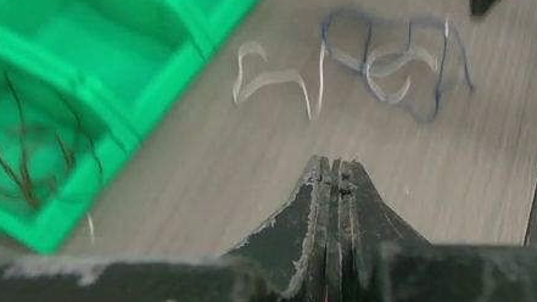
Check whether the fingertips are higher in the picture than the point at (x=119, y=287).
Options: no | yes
yes
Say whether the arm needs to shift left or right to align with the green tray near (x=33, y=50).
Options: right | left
left
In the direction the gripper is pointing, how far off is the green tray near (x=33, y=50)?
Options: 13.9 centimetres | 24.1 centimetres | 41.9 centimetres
24.1 centimetres
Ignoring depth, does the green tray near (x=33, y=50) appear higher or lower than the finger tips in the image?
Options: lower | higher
higher
